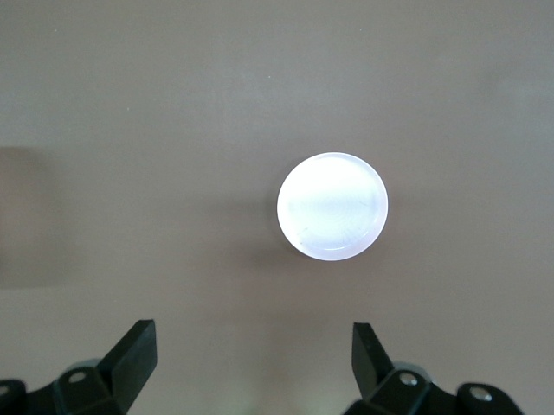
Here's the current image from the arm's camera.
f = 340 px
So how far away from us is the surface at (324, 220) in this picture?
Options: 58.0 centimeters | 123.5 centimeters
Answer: 58.0 centimeters
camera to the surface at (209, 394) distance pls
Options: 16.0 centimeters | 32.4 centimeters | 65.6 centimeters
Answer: 65.6 centimeters
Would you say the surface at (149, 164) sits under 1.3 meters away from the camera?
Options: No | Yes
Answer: Yes
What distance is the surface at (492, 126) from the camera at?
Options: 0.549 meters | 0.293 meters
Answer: 0.549 meters
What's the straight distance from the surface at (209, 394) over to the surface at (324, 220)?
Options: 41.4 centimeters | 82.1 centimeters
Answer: 41.4 centimeters
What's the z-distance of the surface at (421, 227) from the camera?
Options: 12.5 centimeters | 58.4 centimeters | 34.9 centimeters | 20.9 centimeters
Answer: 58.4 centimeters
